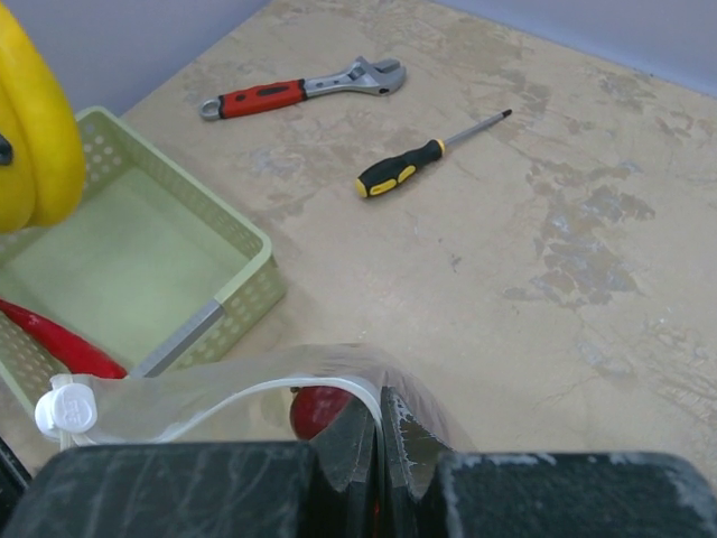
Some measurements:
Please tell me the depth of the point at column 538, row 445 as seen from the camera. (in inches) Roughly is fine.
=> 14 in, roughly.
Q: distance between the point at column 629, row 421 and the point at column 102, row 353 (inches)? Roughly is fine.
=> It's about 18 in.
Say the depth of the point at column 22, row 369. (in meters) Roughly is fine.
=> The depth is 0.40 m.
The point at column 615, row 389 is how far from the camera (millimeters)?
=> Estimated at 374 mm.
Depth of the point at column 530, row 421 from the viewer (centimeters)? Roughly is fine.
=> Close to 37 cm.
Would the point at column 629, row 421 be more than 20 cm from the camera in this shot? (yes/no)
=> yes
